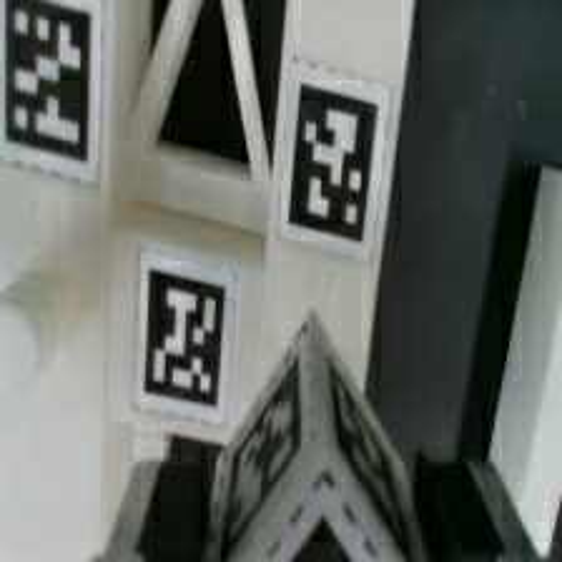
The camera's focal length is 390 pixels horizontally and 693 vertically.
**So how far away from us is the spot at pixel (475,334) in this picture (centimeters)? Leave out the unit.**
21.7

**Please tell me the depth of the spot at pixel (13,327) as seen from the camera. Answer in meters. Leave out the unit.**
0.087

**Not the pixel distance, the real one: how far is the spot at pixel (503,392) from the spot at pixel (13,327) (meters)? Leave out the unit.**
0.226

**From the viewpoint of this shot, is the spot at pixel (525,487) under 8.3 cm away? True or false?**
False

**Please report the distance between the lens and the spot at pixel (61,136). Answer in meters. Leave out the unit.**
0.097

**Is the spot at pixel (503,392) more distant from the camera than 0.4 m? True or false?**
False

